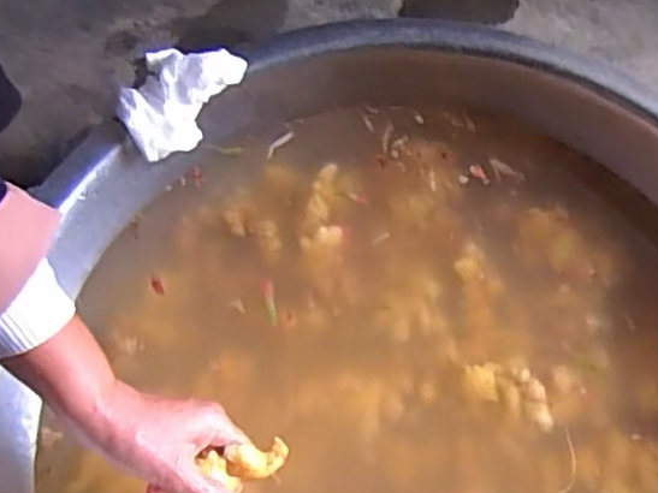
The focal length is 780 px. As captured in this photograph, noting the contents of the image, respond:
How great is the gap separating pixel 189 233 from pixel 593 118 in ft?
1.205

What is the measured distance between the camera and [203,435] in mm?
516

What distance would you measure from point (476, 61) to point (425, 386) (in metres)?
0.280

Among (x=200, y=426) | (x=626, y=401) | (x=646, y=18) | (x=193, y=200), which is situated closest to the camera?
(x=200, y=426)

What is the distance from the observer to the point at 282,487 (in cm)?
62.5

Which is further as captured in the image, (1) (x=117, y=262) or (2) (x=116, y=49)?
(2) (x=116, y=49)

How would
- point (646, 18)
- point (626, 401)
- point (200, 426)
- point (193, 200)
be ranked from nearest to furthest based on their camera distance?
point (200, 426)
point (626, 401)
point (193, 200)
point (646, 18)

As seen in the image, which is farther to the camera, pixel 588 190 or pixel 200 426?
pixel 588 190

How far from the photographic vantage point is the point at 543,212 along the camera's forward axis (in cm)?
69.2

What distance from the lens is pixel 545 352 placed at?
64.9cm

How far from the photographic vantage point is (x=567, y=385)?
0.642 meters

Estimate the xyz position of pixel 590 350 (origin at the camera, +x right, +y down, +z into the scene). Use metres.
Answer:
(0.216, 0.086, 0.654)

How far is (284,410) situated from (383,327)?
108 millimetres

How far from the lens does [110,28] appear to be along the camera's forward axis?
909 mm

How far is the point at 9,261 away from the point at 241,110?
0.987ft

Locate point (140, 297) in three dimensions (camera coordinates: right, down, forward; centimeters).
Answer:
(-16.4, 4.4, 68.1)

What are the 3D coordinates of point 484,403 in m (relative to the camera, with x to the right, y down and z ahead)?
(0.125, 0.127, 0.639)

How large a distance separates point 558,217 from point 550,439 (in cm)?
19.2

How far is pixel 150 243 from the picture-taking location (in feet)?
2.284

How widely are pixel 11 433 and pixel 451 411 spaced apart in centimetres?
33.9

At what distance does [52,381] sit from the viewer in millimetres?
472

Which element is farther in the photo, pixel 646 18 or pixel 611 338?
pixel 646 18

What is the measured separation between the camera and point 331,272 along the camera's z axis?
0.689 m
